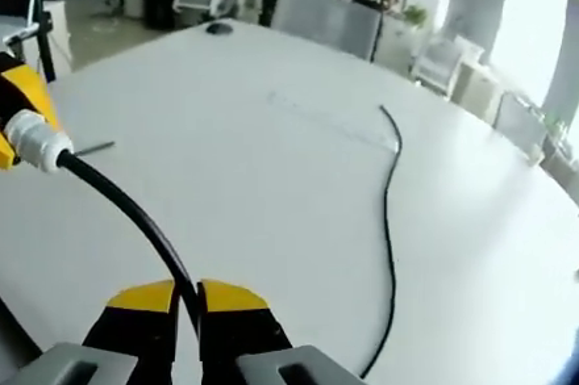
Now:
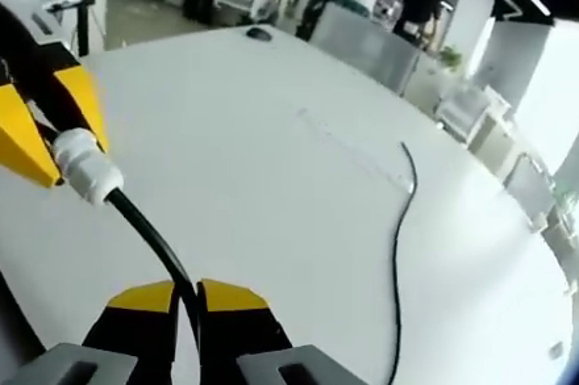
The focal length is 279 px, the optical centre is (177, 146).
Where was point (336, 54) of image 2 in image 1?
[299, 34]
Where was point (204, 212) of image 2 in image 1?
[188, 207]
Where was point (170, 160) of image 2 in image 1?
[147, 164]
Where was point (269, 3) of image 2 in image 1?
out of view
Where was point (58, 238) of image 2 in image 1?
[50, 257]
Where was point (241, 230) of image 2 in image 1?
[228, 218]
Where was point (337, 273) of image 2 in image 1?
[334, 243]
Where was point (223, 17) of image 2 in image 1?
[184, 20]
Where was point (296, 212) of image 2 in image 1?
[281, 191]
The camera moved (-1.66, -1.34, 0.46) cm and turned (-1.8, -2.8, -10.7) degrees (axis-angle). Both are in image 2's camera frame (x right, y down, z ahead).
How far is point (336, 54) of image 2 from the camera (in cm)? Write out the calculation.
Same point in image 1: (299, 34)
Lens distortion: too large to triangulate
Depth by eye ≈ 96.9 cm
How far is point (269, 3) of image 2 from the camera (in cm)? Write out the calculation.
Same point in image 1: out of view, so can't triangulate
Depth by eye ≈ 265.0 cm
